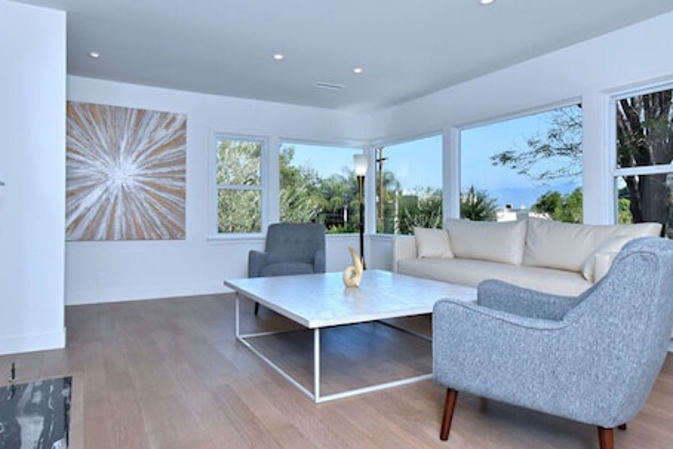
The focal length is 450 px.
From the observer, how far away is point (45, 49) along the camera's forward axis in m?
3.05

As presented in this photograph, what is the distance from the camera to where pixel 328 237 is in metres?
6.41

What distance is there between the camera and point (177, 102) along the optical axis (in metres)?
5.15

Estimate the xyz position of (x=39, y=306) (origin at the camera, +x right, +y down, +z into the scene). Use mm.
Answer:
(-2125, 581, 3086)

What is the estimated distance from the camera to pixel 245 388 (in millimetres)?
2467

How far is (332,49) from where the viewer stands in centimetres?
396

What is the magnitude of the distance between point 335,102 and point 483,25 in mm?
2705

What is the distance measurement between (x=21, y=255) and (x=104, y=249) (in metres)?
1.77

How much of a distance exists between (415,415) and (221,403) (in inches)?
38.1

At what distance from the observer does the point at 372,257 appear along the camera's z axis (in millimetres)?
6647

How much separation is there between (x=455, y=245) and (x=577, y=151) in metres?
1.39

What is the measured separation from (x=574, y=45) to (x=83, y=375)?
4529mm

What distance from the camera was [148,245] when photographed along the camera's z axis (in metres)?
4.99

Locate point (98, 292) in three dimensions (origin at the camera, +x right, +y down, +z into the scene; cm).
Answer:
(-258, 74, 472)

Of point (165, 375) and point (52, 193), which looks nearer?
point (165, 375)

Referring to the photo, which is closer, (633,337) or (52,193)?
(633,337)

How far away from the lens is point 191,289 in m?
5.24

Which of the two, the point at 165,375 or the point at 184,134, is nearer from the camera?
the point at 165,375

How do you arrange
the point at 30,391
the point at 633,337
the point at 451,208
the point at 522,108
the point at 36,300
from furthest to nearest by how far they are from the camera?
the point at 451,208 → the point at 522,108 → the point at 36,300 → the point at 30,391 → the point at 633,337

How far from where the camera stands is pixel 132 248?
4899mm

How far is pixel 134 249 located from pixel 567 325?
14.8 feet

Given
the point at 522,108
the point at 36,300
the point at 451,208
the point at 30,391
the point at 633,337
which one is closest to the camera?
the point at 633,337

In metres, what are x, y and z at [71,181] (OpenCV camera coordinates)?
(-2.79, -0.45, 4.54)
